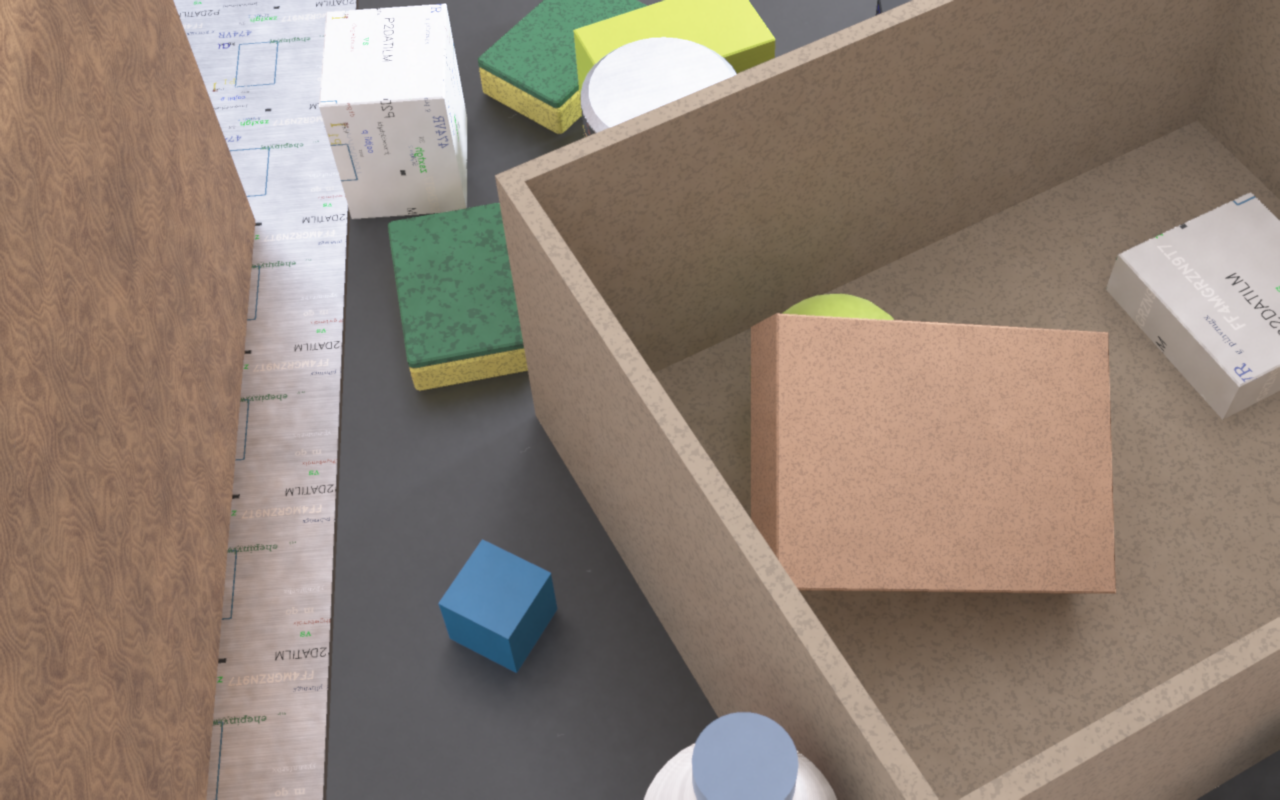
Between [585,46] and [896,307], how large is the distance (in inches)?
8.00

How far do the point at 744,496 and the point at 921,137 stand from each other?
184 millimetres

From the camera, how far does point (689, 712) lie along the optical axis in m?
0.653

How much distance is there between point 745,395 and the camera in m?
0.738

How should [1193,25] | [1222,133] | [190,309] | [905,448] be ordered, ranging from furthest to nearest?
1. [190,309]
2. [1222,133]
3. [1193,25]
4. [905,448]

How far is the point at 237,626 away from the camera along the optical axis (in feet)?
4.700

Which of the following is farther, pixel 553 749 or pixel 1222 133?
pixel 1222 133

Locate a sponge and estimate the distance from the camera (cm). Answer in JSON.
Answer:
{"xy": [545, 60], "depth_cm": 83.6}

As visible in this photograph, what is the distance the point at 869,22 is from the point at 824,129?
5.1 centimetres

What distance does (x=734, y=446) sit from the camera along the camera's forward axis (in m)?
0.722

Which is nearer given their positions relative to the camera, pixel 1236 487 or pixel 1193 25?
pixel 1236 487

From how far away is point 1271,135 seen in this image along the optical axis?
778 millimetres

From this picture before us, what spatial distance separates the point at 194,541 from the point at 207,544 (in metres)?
0.041

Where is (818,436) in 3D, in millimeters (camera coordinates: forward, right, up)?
(616, 71, -15)

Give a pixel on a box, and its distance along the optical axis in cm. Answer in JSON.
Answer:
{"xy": [395, 110], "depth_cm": 74.8}

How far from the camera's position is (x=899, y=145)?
704 millimetres

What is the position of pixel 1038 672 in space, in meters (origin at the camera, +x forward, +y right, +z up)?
(0.654, 0.169, -0.116)

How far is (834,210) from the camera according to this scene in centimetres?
71.8

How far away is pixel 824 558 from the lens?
0.611 meters
